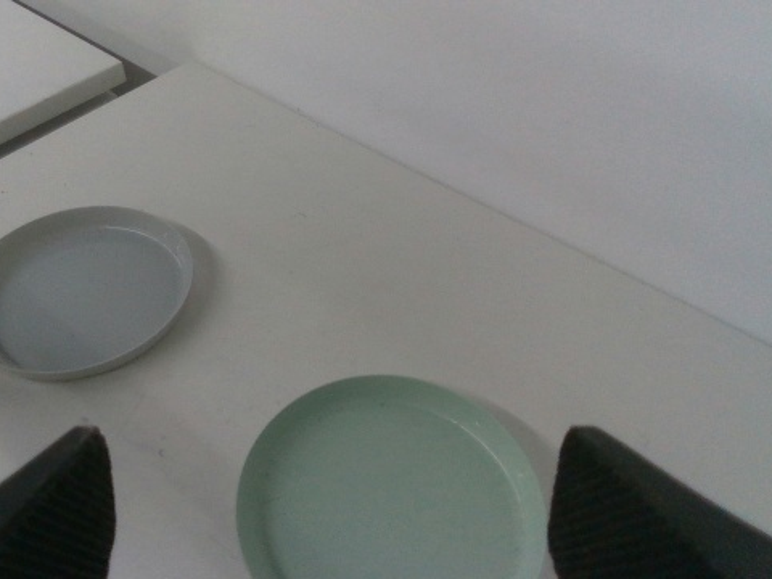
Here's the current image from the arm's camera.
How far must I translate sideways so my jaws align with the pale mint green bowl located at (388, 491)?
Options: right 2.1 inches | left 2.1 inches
right 2.1 inches

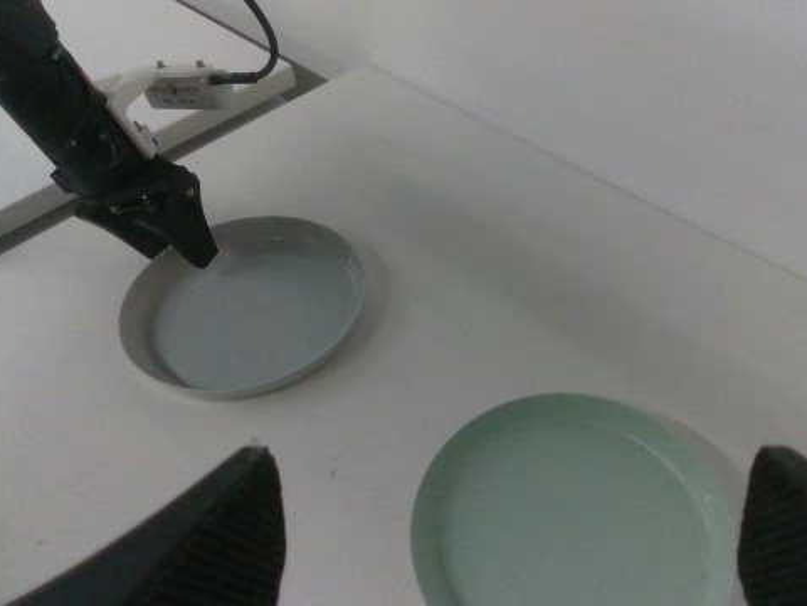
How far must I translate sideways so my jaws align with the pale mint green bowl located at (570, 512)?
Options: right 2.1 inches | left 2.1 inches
right 2.1 inches

